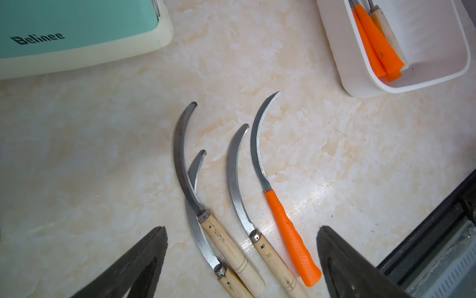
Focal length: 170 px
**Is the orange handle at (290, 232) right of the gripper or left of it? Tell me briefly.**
Looks like right.

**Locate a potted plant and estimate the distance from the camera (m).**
This image doesn't seem to have a potted plant in it.

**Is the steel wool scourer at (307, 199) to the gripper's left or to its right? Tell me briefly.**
I can't tell, because I don't see any steel wool scourer.

